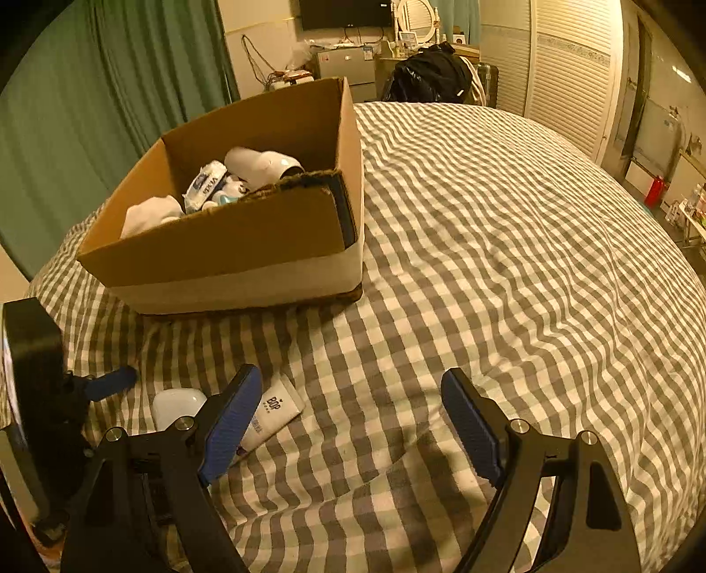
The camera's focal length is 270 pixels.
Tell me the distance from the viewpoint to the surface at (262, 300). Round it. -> Estimated at 7in.
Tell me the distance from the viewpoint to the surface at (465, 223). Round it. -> Estimated at 9in.
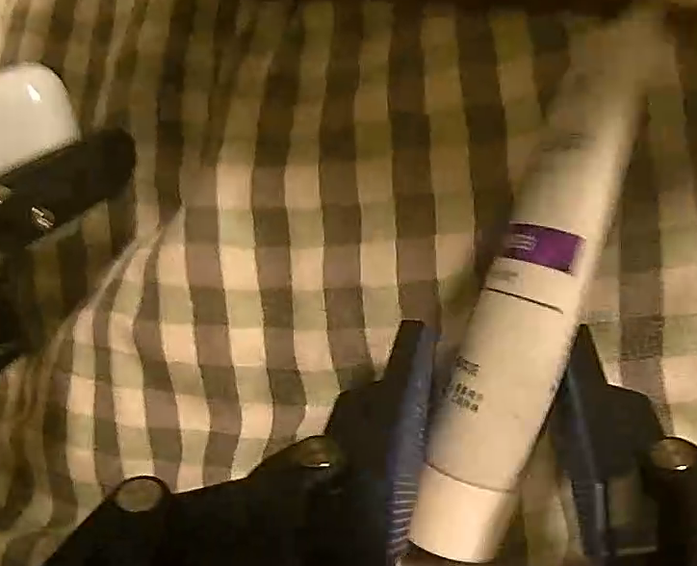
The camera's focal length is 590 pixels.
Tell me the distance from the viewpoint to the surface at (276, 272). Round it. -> Estimated at 6in.
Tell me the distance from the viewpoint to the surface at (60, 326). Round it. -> Estimated at 7in.
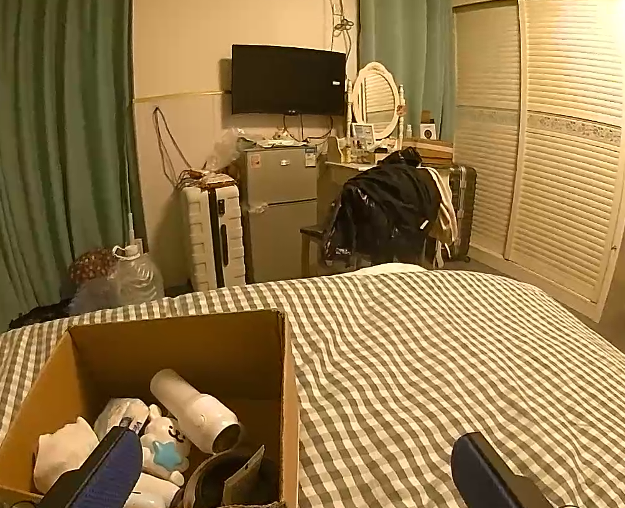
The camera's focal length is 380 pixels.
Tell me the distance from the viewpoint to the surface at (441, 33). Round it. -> Estimated at 96in.
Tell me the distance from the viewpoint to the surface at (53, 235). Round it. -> Estimated at 73in.
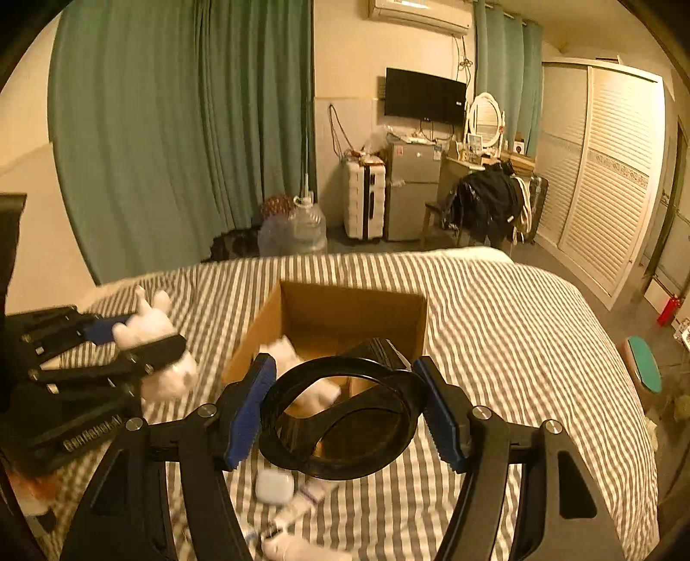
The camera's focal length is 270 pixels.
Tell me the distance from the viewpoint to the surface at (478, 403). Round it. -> Estimated at 13in.
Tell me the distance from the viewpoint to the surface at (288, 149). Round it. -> Estimated at 76in.
